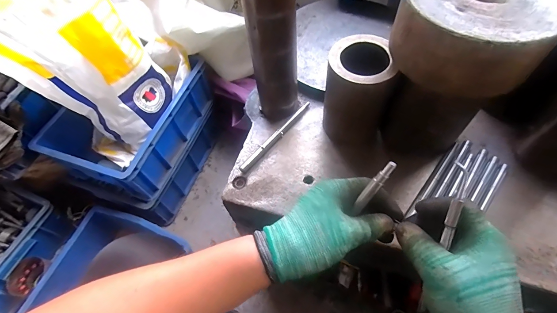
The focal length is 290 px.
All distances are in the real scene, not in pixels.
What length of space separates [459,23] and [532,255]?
11.89 inches

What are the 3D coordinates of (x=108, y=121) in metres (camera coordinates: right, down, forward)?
(-0.422, -0.086, 0.735)

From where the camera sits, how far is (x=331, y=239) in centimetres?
27.6

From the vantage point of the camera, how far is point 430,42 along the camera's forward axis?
27.5 cm

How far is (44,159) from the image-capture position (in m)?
0.82

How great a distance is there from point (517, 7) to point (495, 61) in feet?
0.18

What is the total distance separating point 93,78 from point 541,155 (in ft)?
2.60

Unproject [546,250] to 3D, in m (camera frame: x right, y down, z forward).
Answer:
(0.330, 0.115, 0.363)

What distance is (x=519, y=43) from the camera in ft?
0.79

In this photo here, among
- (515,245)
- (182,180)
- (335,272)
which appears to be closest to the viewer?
(515,245)

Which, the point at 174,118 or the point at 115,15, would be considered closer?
the point at 115,15

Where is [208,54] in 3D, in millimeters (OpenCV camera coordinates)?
(-193, -284, 818)

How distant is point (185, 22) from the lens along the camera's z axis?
2.383 ft

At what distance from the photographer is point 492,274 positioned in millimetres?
230

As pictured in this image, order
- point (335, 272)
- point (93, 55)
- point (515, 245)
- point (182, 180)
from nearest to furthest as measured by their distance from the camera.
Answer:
point (515, 245), point (93, 55), point (335, 272), point (182, 180)

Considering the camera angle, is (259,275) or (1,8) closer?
(259,275)

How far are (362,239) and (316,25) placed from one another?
447mm

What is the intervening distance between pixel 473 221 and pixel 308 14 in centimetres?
49.4

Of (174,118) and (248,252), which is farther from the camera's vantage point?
(174,118)

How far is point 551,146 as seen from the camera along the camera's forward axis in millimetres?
374

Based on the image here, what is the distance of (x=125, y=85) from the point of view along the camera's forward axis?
0.68 metres

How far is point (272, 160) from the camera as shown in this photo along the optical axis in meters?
0.46

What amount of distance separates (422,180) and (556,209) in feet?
0.55
